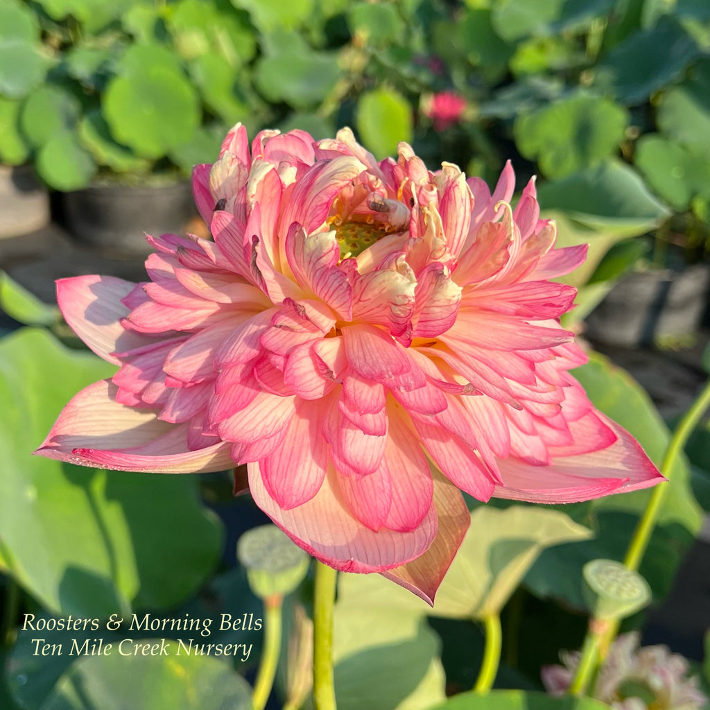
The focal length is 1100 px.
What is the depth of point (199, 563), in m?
0.954
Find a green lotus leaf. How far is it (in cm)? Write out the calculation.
Position in the image: (570, 134)
Endpoints: (518, 146), (627, 119)
Apparent size = sqrt((627 - 518)**2 + (146 - 119)**2) = 112 px
Physical size ~ 23.7 cm
Distance from the camera = focal length * physical size / apparent size = 1100 * 23.7 / 112 = 232.8 cm
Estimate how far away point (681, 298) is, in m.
2.327
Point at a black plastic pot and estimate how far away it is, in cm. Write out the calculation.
Position in the image: (126, 215)
Endpoints: (65, 222), (195, 208)
Apparent size = sqrt((195 - 65)**2 + (222 - 208)**2) = 131 px
Physical size ~ 33.3 cm
Distance from the camera = focal length * physical size / apparent size = 1100 * 33.3 / 131 = 279.6 cm
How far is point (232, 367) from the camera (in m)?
0.638
